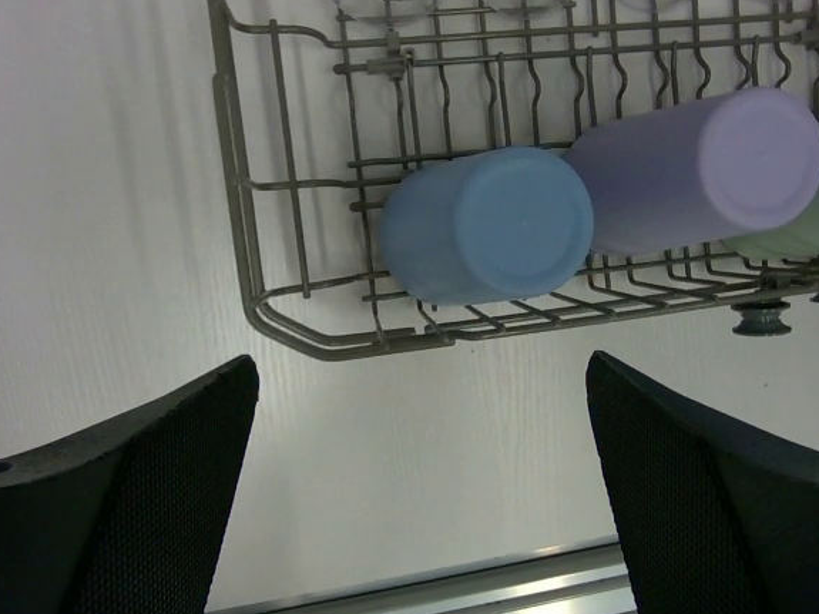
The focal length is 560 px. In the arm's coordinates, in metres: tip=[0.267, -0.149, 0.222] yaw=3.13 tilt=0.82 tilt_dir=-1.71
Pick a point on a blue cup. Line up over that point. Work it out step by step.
Blue cup: at (486, 225)
Spot straight below the gripper: (376, 304)
Gap right in the image ≈ 0.036 m
Gap up in the image ≈ 0.041 m
Image right, in the arm's axes = (cos(yaw), sin(yaw)) = (cos(3.13), sin(3.13)) = (-1.000, 0.012)
Image up, in the arm's axes = (-sin(yaw), cos(yaw)) = (-0.012, -1.000)
Move = gap right · image right + gap up · image up = 0.036 · (-1.000, 0.012) + 0.041 · (-0.012, -1.000) = (-0.036, -0.041) m
Target = tip + move = (0.267, -0.149) + (-0.036, -0.041) = (0.231, -0.190) m
Length of the move = √((-0.036)² + (-0.041)²) = 0.055 m
Lined up before moving (within 0.02 m)? 0.055 ≥ 0.02, so no
